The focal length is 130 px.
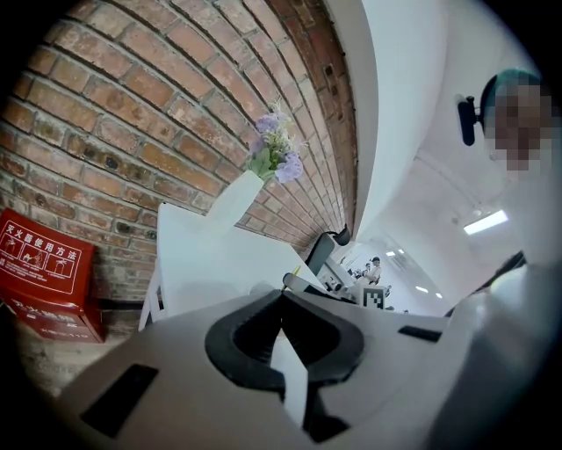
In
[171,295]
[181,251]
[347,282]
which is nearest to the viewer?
[171,295]

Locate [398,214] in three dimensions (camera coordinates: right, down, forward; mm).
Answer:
(2764, -264, 2531)

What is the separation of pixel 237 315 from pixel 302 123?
20.14 inches

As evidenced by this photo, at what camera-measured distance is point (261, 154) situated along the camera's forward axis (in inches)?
9.91

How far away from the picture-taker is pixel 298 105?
0.33 m

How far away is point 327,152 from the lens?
0.54 m

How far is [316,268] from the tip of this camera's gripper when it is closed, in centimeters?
129.1

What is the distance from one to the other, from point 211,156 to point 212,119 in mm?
95

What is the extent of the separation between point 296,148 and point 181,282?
346mm

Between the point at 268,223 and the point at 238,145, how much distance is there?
0.40 m

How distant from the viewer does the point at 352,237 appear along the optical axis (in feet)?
9.26

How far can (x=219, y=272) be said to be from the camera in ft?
0.95

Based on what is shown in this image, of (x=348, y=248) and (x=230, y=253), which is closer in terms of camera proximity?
(x=230, y=253)

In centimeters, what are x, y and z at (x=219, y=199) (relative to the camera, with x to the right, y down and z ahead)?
(-13.9, -5.8, 28.5)

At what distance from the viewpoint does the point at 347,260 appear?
4.24 meters

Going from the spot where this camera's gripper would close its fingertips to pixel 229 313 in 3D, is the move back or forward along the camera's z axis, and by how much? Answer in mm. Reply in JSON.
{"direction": "back", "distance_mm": 42}

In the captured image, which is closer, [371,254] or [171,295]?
[171,295]

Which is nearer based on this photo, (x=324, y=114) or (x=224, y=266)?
(x=224, y=266)

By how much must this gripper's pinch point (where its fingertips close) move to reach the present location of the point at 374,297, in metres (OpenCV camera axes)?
(0.151, 0.070, 0.072)

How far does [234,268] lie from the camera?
13.45 inches

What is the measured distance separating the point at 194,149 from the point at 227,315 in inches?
14.10

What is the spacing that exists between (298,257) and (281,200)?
43.9 centimetres

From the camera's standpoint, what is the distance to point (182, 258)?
9.10 inches

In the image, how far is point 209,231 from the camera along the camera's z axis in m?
0.31

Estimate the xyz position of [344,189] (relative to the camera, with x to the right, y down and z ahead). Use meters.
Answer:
(0.477, -0.268, 0.922)

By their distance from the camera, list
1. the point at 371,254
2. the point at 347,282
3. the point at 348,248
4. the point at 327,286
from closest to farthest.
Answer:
the point at 327,286
the point at 347,282
the point at 348,248
the point at 371,254

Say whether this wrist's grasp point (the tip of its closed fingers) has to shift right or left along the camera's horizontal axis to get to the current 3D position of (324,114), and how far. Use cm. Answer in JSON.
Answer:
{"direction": "right", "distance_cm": 15.1}
